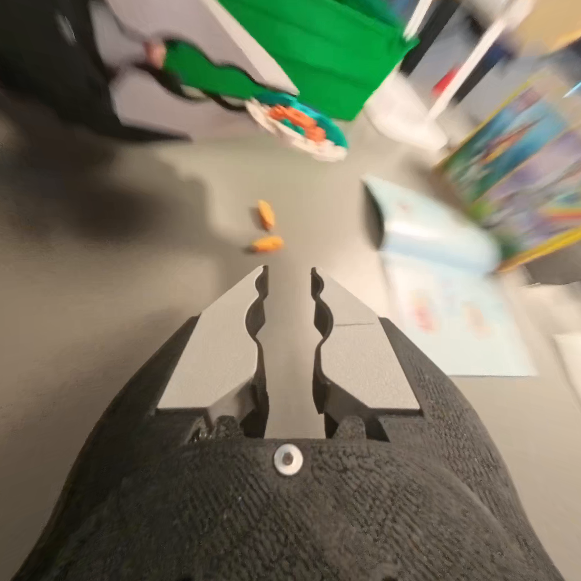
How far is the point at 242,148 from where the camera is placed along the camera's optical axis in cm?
24.6

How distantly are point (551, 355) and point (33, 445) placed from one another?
0.473m

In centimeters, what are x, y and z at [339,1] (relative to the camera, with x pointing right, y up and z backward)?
(7.4, 43.2, -36.5)

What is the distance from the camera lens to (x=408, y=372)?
0.238 feet

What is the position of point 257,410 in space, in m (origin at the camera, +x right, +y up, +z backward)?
(-0.020, -0.074, -0.151)

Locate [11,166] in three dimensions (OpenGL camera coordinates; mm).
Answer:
(-178, 79, -156)

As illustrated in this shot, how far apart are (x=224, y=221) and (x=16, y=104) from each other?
0.164m

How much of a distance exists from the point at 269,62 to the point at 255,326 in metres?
0.146

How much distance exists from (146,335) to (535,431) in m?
0.348

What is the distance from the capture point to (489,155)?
32.9 cm

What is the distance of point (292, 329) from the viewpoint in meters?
0.183

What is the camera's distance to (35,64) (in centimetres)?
12.0

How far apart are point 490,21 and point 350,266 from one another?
1.512 metres

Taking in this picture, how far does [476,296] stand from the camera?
0.287m

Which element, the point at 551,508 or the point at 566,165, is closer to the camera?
the point at 551,508

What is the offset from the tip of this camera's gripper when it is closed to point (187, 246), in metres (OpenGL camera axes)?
(-0.075, 0.019, -0.026)

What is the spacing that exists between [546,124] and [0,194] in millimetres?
507

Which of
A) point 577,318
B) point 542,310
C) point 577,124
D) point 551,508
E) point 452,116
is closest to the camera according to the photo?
point 551,508

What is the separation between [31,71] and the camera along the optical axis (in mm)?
122

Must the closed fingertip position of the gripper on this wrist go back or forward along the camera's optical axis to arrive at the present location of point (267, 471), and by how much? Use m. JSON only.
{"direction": "back", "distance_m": 0.105}

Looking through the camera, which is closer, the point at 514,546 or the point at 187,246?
the point at 514,546

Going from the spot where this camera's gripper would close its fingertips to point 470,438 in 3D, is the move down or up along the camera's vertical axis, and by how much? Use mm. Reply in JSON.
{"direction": "down", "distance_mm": 48}

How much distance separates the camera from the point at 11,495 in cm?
10.3

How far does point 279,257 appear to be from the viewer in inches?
8.13

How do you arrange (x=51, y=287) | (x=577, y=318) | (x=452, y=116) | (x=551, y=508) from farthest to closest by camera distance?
(x=452, y=116), (x=577, y=318), (x=551, y=508), (x=51, y=287)

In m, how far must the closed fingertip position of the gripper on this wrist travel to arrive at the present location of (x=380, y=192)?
0.198

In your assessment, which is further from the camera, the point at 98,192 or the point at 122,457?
the point at 98,192
